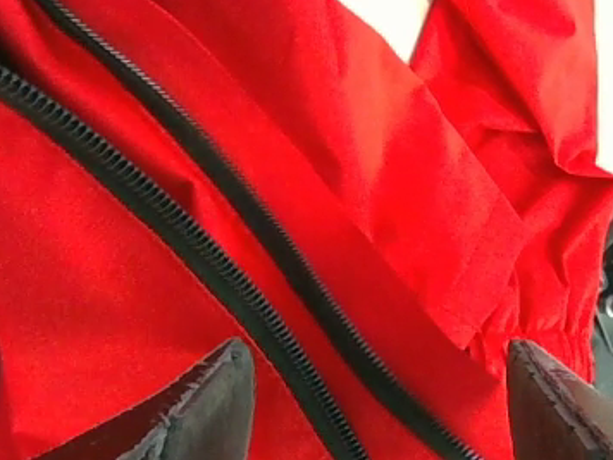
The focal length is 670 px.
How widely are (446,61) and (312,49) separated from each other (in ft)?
0.52

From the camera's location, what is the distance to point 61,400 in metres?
0.17

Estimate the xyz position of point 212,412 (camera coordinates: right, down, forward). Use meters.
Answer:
(-0.015, 0.030, 0.112)

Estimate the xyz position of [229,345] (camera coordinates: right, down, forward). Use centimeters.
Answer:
(-1.6, 2.4, 14.2)

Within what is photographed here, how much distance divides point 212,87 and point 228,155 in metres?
0.02

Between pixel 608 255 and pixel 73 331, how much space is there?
324 millimetres

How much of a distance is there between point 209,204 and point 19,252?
0.04 m

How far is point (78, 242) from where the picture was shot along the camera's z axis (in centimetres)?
16.6

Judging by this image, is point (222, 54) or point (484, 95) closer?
point (222, 54)

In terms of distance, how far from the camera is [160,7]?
0.551 ft

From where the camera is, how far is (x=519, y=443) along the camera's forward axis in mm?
130

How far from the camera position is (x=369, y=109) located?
244 mm

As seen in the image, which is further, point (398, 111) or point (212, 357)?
point (398, 111)

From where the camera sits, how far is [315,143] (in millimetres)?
182

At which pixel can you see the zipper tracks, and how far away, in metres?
(250,226), 0.166 metres

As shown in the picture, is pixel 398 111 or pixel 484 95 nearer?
pixel 398 111

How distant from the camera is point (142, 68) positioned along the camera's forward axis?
167 millimetres

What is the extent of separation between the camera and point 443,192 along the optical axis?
0.26 m
